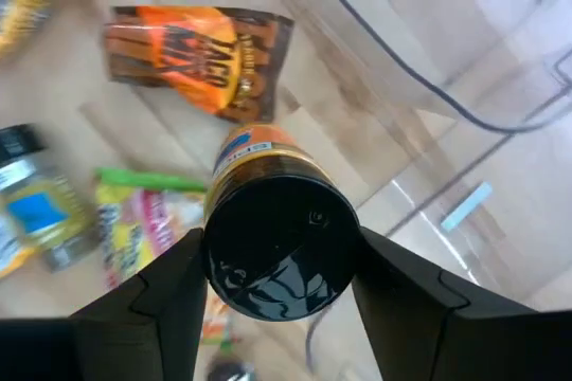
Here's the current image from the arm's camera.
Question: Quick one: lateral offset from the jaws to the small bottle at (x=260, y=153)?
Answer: The side-to-side move that centers the gripper on the small bottle at (x=260, y=153) is 0.3 inches left.

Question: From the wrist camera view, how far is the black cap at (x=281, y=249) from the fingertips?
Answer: Right now, the black cap at (x=281, y=249) is 0.6 inches from the gripper tips.

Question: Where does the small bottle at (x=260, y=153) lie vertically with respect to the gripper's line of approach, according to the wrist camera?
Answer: In the tool frame, the up-or-down offset from the tool line to the small bottle at (x=260, y=153) is 1.1 inches up.

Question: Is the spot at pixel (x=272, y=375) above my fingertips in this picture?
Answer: No.

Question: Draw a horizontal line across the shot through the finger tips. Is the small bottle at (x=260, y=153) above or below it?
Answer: In the shot, the small bottle at (x=260, y=153) is above the finger tips.

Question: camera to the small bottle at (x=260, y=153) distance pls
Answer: The estimated depth of the small bottle at (x=260, y=153) from the camera is 4.4 inches.

